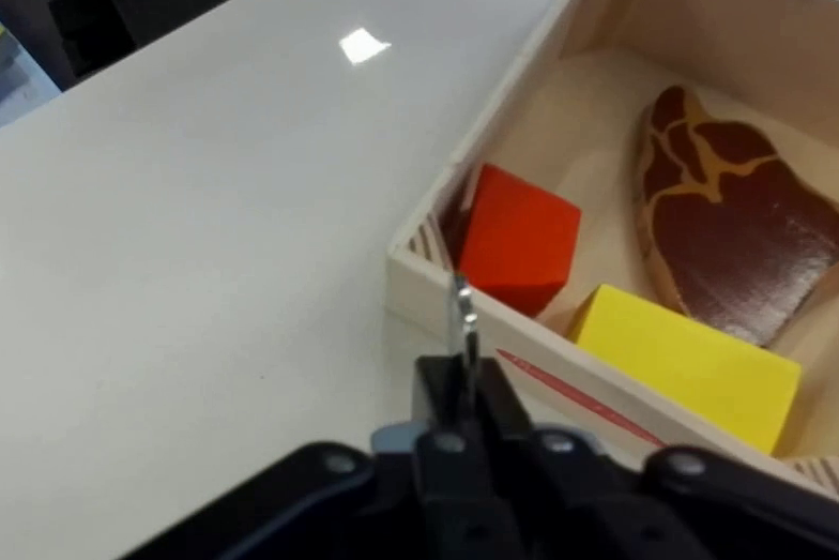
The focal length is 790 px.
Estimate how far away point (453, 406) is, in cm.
14.6
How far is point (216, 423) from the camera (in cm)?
26.9
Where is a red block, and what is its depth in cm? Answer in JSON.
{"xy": [522, 224], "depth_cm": 23.0}
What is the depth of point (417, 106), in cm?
28.8
